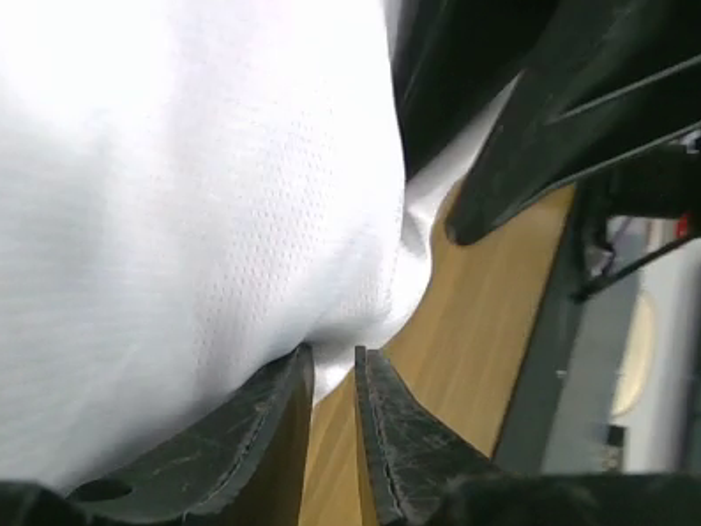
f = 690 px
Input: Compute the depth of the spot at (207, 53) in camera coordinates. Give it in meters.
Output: ~0.115 m
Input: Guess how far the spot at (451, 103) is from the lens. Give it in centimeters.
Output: ~17.2 cm
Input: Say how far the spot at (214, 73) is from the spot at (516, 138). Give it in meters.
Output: ~0.074 m
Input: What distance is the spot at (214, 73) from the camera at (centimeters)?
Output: ~11.6 cm
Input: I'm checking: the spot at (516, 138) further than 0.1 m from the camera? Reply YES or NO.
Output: YES
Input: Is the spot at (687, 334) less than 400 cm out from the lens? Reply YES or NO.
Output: YES
